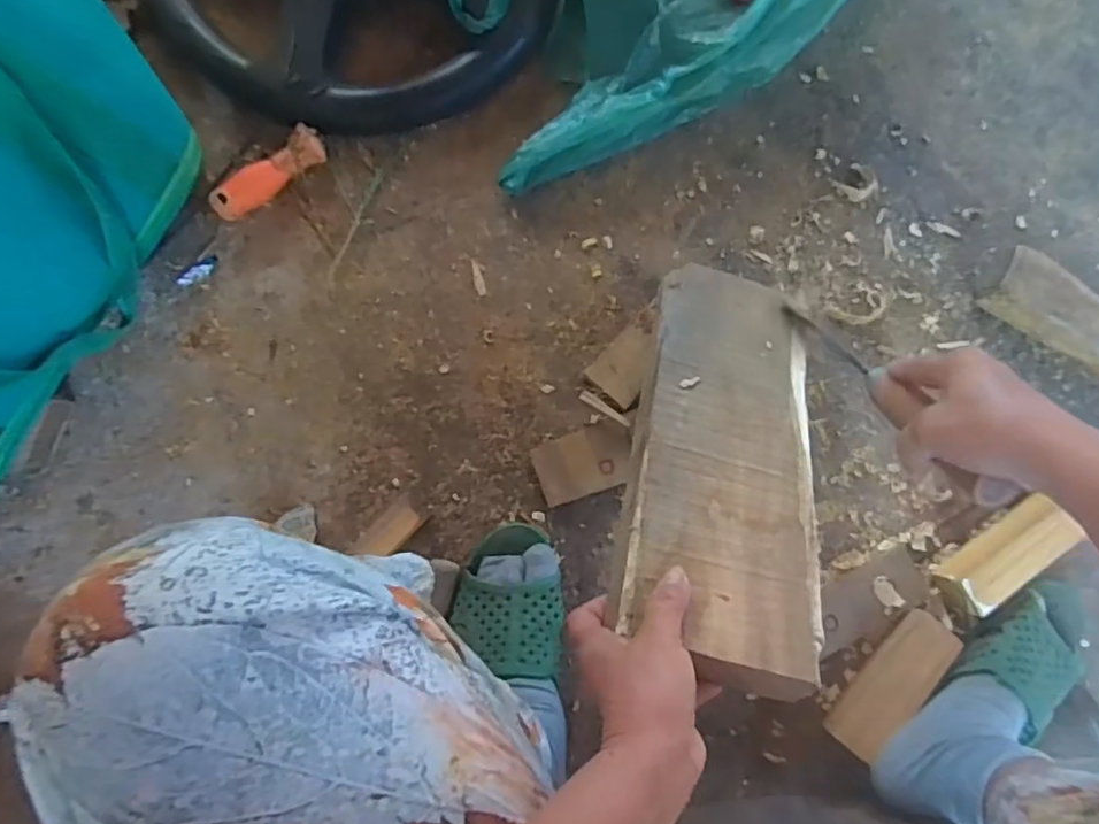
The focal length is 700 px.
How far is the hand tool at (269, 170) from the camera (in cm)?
61.1
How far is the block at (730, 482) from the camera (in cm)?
51.0
